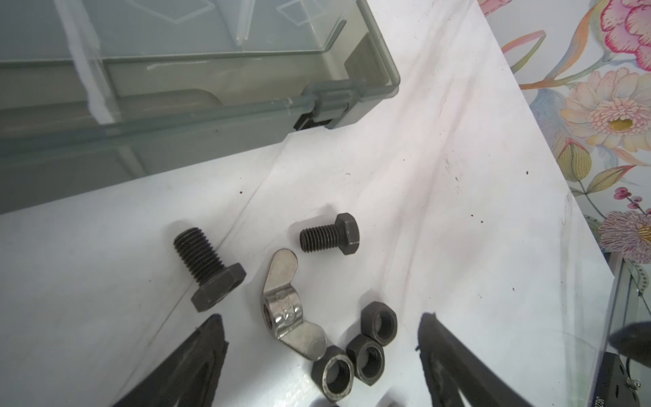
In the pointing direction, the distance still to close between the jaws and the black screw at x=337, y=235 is 5.1 cm.
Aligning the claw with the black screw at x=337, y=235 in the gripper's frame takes 1.1 cm right and 0.8 cm up.
